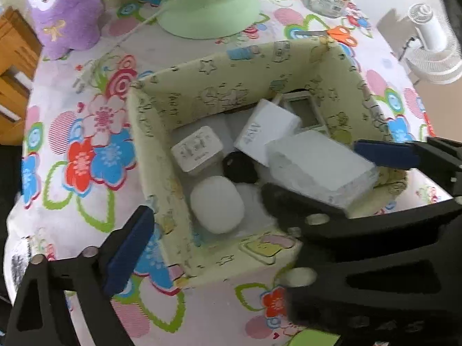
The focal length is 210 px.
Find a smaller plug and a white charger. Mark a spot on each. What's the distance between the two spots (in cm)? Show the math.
Smaller plug: pixel (197, 150), depth ≈ 17.7 cm
White charger: pixel (266, 129), depth ≈ 19.7 cm
Offset across the image ≈ 6.4 cm
Depth offset = 19.7 - 17.7 = 2.0 cm
Straight-line distance = sqrt(offset across the image^2 + depth offset^2) = sqrt(6.4^2 + 2.0^2) = 6.7 cm
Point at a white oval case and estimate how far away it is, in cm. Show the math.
Location: (217, 205)
Edge pixels: (196, 217), (239, 193)
Size in pixels = sqrt((239 - 196)^2 + (217 - 193)^2) = 49 px
Physical size ≈ 4.6 cm
Depth = focal length * physical size / size in pixels = 210 * 4.6 / 49 = 19.7 cm
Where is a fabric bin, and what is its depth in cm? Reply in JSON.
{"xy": [148, 129], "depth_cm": 14.4}
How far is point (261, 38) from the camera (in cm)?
28.7
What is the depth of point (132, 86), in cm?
14.1
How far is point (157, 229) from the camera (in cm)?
11.6
